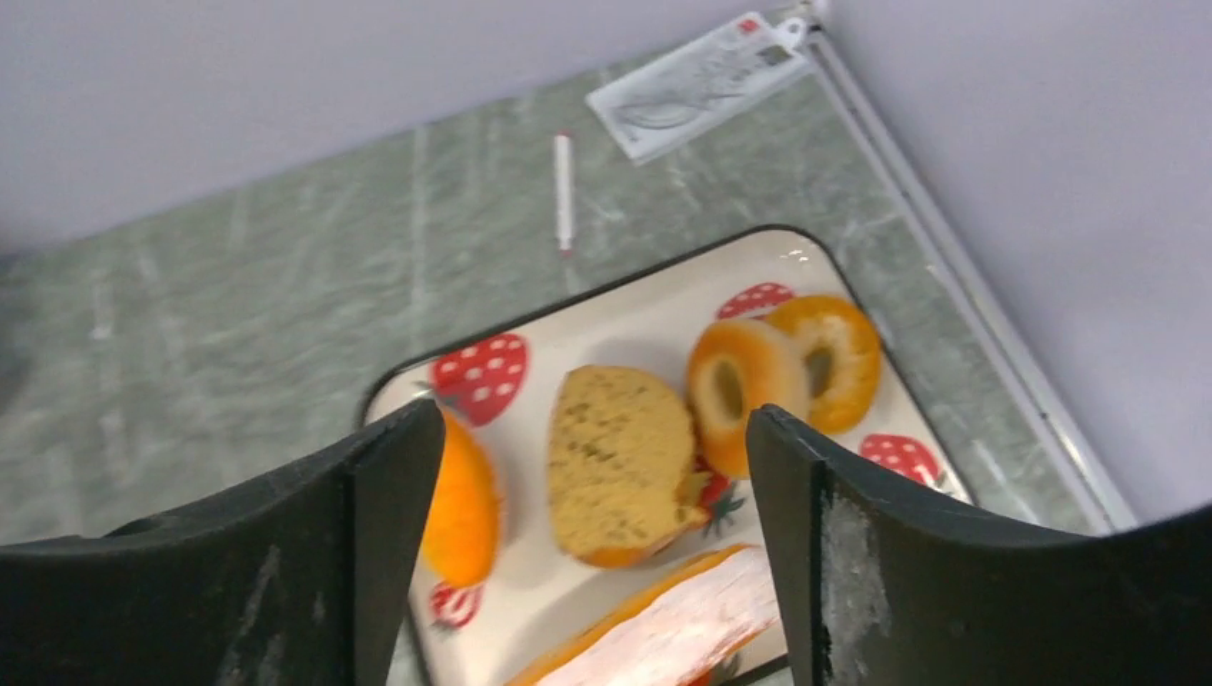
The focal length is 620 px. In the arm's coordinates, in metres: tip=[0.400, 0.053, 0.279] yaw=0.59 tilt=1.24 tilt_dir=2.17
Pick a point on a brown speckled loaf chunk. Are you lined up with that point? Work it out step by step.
Brown speckled loaf chunk: at (621, 446)
Spot straight below the gripper: (623, 512)
Error right in the picture ≈ -0.001 m
Error up in the picture ≈ 0.038 m
Picture right, in the arm's axes = (cos(yaw), sin(yaw)) = (cos(0.59), sin(0.59)) = (0.831, 0.556)
Picture up, in the arm's axes = (-sin(yaw), cos(yaw)) = (-0.556, 0.831)
Move = error right × picture right + error up × picture up = -0.001 × (0.831, 0.556) + 0.038 × (-0.556, 0.831) = (-0.022, 0.031) m
Target = tip + move = (0.400, 0.053) + (-0.022, 0.031) = (0.378, 0.084) m
Distance to move = √((-0.022)² + 0.031²) = 0.038 m
Lined up (within 0.02 m)? 0.038 ≥ 0.02, so no
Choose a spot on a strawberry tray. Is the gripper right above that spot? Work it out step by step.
Strawberry tray: at (486, 628)
Spot straight below the gripper: (623, 512)
Error right in the picture ≈ -0.087 m
Error up in the picture ≈ -0.065 m
Picture right, in the arm's axes = (cos(yaw), sin(yaw)) = (cos(0.59), sin(0.59)) = (0.831, 0.556)
Picture up, in the arm's axes = (-sin(yaw), cos(yaw)) = (-0.556, 0.831)
Move = error right × picture right + error up × picture up = -0.087 × (0.831, 0.556) + (-0.065) × (-0.556, 0.831) = (-0.036, -0.102) m
Target = tip + move = (0.400, 0.053) + (-0.036, -0.102) = (0.364, -0.049) m
Distance to move = √((-0.036)² + (-0.102)²) = 0.108 m
Lined up (within 0.02 m)? 0.108 ≥ 0.02, so no
